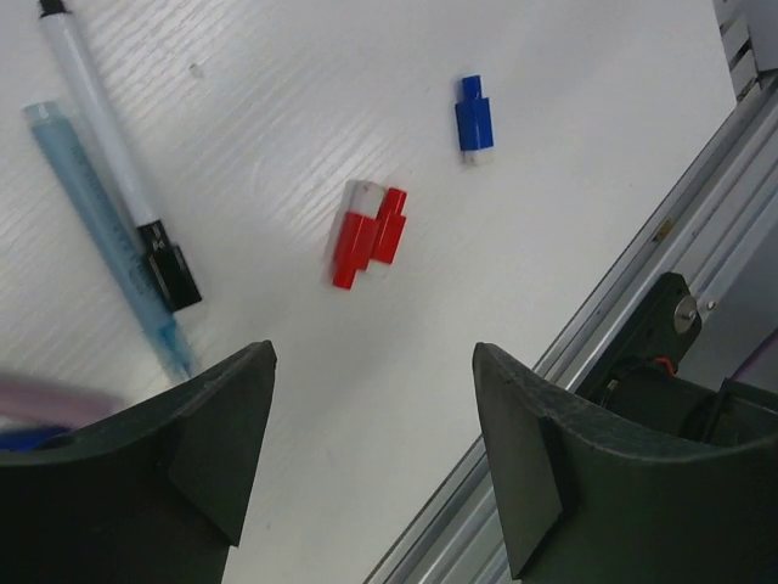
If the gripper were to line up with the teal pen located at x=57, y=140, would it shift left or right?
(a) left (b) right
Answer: (a) left
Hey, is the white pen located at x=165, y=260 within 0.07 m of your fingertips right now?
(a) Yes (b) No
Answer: (b) No
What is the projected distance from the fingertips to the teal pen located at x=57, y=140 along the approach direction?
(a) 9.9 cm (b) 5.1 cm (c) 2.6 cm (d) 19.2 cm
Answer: (b) 5.1 cm
